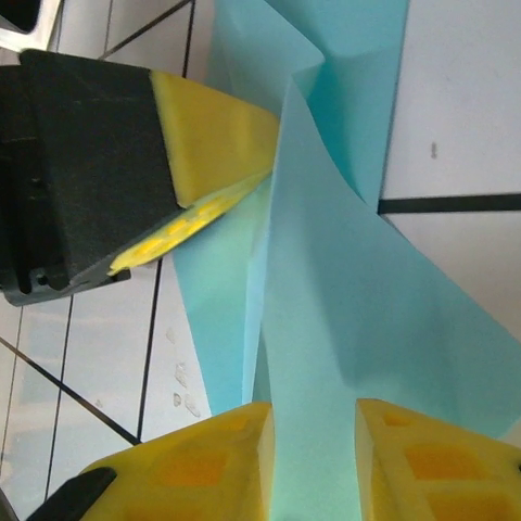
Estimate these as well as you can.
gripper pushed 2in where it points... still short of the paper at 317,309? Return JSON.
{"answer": false}
